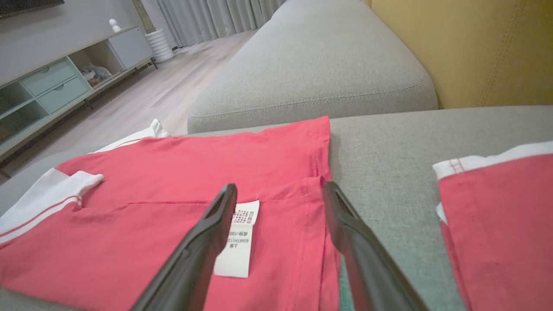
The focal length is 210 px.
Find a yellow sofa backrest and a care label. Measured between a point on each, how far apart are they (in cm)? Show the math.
Yellow sofa backrest: pixel (478, 41), depth: about 30.2 cm
Care label: pixel (231, 266), depth: about 14.4 cm
Gap across the image: about 42.3 cm
Depth gap = 30.2 - 14.4 = 15.8 cm
Straight-line distance = sqrt(gap across the image^2 + depth gap^2) = sqrt(42.3^2 + 15.8^2) = 45.2 cm
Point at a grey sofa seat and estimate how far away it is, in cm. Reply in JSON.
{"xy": [325, 64], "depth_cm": 45.8}
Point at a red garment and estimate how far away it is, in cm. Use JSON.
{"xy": [83, 262], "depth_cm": 17.5}
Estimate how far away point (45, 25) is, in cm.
177.6
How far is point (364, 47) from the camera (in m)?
0.491
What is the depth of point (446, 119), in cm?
24.0
